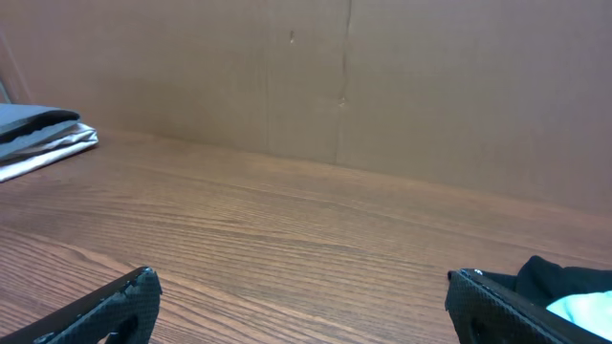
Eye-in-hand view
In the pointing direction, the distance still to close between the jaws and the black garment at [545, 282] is 19 centimetres.
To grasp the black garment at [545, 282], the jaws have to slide right.
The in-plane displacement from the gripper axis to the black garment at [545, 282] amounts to 27 centimetres right and 18 centimetres down.
